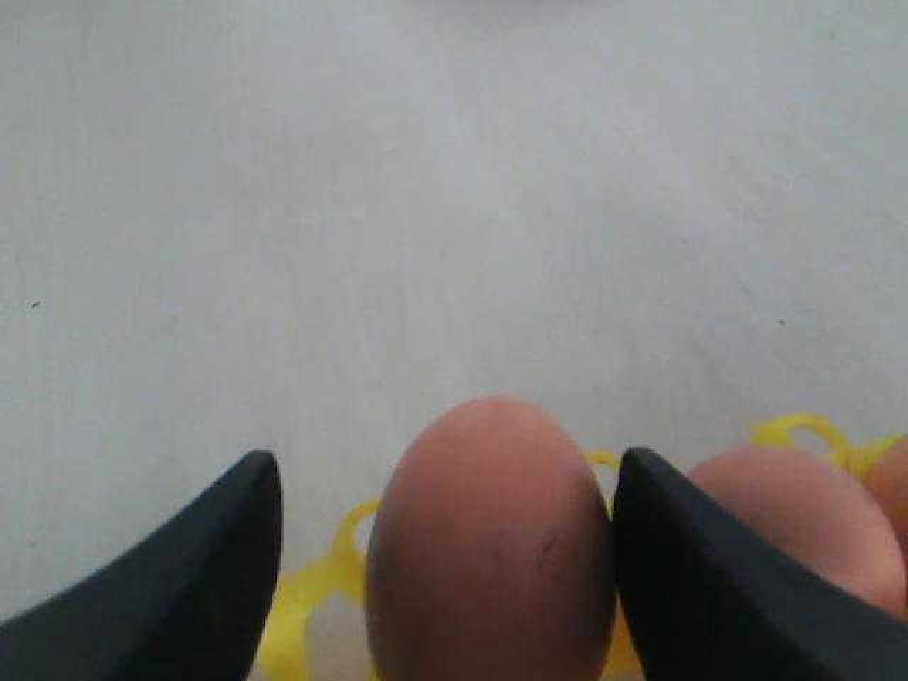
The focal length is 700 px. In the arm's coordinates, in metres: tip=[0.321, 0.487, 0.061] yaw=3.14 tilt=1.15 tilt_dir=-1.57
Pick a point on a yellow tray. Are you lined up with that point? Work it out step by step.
Yellow tray: at (288, 617)
Going straight down, the gripper lands at: (448, 497)
Error right in the image ≈ -0.032 m
Error up in the image ≈ -0.005 m
Image right, in the arm's axes = (cos(yaw), sin(yaw)) = (cos(3.14), sin(3.14)) = (-1.000, 0.002)
Image up, in the arm's axes = (-sin(yaw), cos(yaw)) = (-0.002, -1.000)
Move = error right × image right + error up × image up = -0.032 × (-1.000, 0.002) + (-0.005) × (-0.002, -1.000) = (0.032, 0.005) m
Target = tip + move = (0.321, 0.487) + (0.032, 0.005) = (0.353, 0.492) m
Distance to move = √(0.032² + 0.005²) = 0.032 m
Lined up (within 0.02 m)? 0.032 ≥ 0.02, so no
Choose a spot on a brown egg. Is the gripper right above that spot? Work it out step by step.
Brown egg: at (490, 539)
Going straight down, the gripper lands at: (448, 497)
Error right in the image ≈ 0.005 m
Error up in the image ≈ -0.015 m
Image right, in the arm's axes = (cos(yaw), sin(yaw)) = (cos(3.14), sin(3.14)) = (-1.000, 0.002)
Image up, in the arm's axes = (-sin(yaw), cos(yaw)) = (-0.002, -1.000)
Move = error right × image right + error up × image up = 0.005 × (-1.000, 0.002) + (-0.015) × (-0.002, -1.000) = (-0.005, 0.015) m
Target = tip + move = (0.321, 0.487) + (-0.005, 0.015) = (0.316, 0.502) m
Distance to move = √((-0.005)² + 0.015²) = 0.016 m
Lined up (within 0.02 m)? 0.016 < 0.02, so yes
